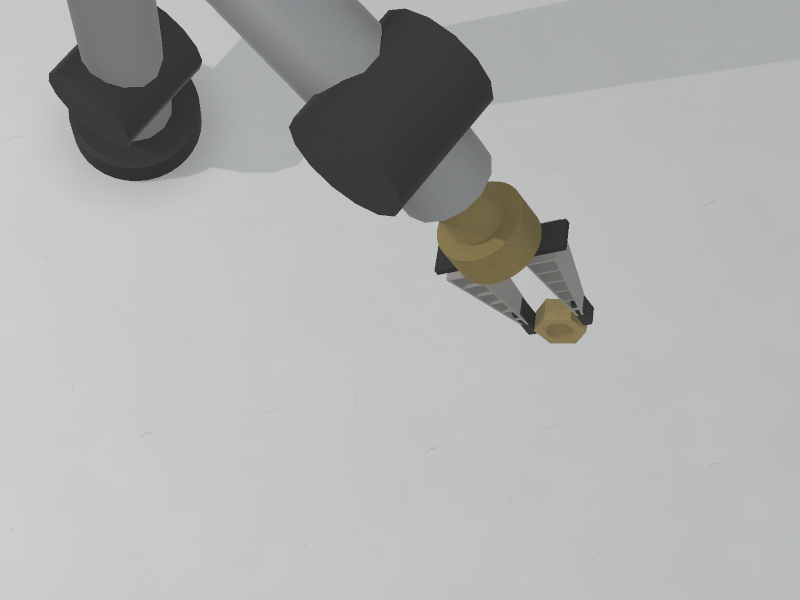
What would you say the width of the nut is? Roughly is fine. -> Close to 0.04 metres.
